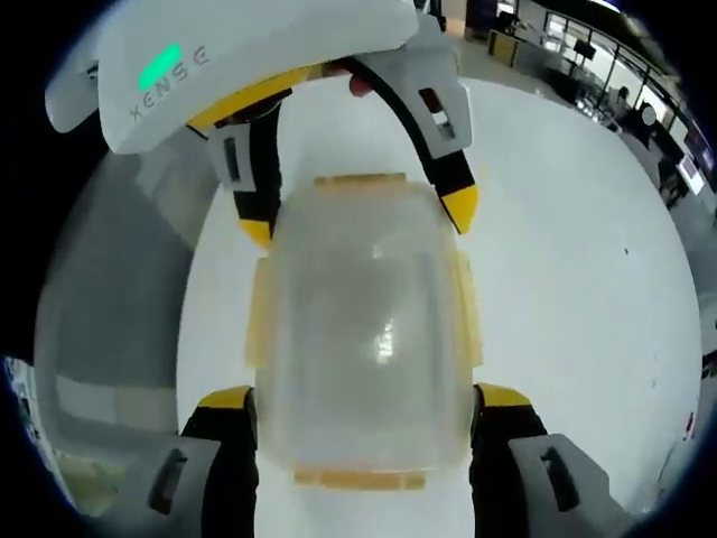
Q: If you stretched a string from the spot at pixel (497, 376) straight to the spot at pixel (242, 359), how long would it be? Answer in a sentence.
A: The straight-line distance between the spot at pixel (497, 376) and the spot at pixel (242, 359) is 8.4in.
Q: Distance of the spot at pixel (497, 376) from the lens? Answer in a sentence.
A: The scene depth at the spot at pixel (497, 376) is 6.1in.
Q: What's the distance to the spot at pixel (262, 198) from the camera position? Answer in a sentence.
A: In camera coordinates, the spot at pixel (262, 198) has a depth of 4.6in.
